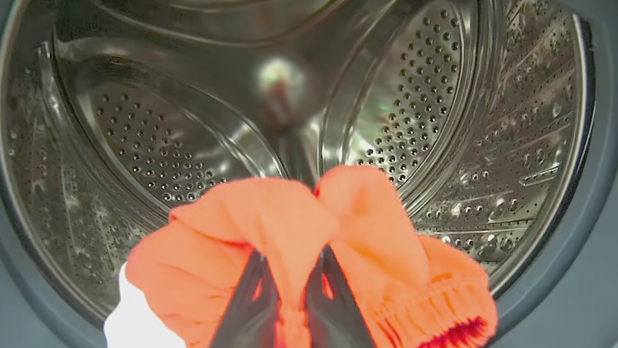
1. What's the range from the camera to point (604, 322)?
[1] 0.166 m [2] 0.081 m
[1]
2. What's the range from the camera to point (14, 315)?
[1] 0.098 m [2] 0.156 m [3] 0.062 m
[2]
3. What's the range from the camera to point (606, 287)?
[1] 0.169 m [2] 0.281 m
[1]
4. What's the range from the camera to point (591, 274)?
[1] 0.363 m [2] 0.179 m [3] 1.497 m [4] 0.737 m
[2]
5. What's the range from the camera to point (566, 291)?
[1] 0.094 m [2] 0.191 m [3] 0.046 m [4] 0.022 m
[2]
6. What's the range from the camera to point (521, 331)?
[1] 1.435 m [2] 0.396 m [3] 0.208 m [4] 0.754 m
[3]
